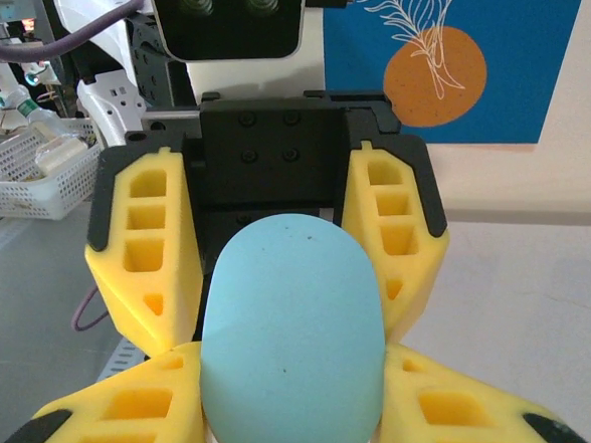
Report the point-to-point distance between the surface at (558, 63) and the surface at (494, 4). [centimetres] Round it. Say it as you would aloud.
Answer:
fourteen centimetres
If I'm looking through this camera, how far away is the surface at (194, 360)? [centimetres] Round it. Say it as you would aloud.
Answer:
eight centimetres
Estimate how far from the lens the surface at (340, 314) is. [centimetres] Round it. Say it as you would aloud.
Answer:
nine centimetres
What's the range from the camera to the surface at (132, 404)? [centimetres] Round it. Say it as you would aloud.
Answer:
seven centimetres
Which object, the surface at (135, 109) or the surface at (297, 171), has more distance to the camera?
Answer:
the surface at (135, 109)
